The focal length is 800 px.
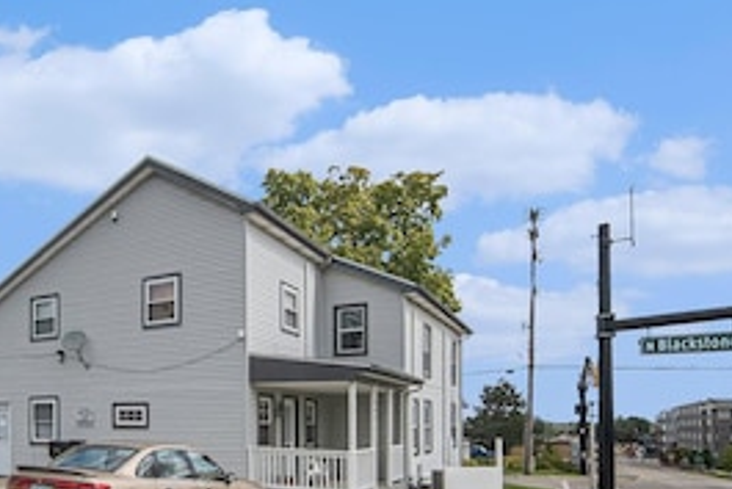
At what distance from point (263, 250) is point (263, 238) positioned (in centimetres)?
27

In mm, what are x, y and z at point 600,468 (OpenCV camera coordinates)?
(6369, 6447, 24432)

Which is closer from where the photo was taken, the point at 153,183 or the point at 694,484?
the point at 153,183

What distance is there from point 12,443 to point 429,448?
12.7m

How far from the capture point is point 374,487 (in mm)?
17771

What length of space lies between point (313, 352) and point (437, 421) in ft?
22.3

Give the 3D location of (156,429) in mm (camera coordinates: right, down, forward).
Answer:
(-4944, 4401, 18151)

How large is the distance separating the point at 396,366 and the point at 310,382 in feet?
16.1

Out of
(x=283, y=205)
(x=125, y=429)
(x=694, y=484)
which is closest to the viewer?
(x=125, y=429)

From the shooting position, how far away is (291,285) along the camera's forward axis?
20.1 m

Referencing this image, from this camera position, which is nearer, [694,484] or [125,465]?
[125,465]

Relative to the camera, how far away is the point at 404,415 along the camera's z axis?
21.2 meters

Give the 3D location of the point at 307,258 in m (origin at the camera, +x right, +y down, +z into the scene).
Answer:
(-1.62, 0.41, 21.41)

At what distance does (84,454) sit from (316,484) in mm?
7199

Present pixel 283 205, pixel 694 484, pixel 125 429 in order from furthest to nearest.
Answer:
1. pixel 694 484
2. pixel 283 205
3. pixel 125 429

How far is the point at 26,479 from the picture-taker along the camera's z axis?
9261mm

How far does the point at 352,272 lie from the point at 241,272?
4961 millimetres

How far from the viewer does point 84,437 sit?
1898 cm

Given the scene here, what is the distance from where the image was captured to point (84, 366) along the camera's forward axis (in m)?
19.3

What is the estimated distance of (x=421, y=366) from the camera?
23642mm

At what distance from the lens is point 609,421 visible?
79.1 feet

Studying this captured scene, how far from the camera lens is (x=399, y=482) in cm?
2075
